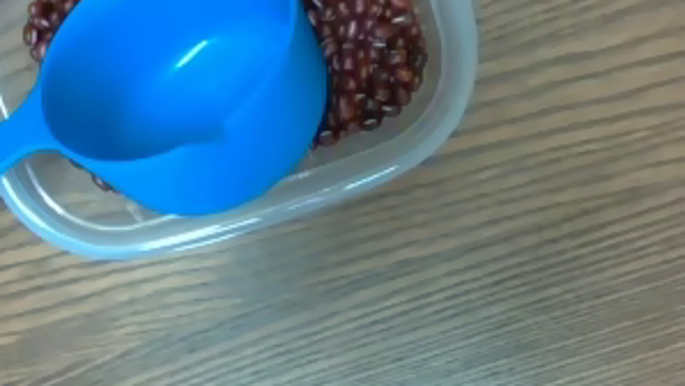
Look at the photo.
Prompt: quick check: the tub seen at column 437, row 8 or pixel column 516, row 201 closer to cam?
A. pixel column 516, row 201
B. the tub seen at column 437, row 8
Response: B. the tub seen at column 437, row 8

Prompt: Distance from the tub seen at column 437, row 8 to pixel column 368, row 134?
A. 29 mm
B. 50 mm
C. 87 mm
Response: B. 50 mm

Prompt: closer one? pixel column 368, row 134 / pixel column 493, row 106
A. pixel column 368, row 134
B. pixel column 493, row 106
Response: A. pixel column 368, row 134

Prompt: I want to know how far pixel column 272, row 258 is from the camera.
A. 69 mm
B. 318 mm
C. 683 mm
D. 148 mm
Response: B. 318 mm

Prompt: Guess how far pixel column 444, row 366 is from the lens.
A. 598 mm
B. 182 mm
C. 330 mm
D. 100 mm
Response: C. 330 mm

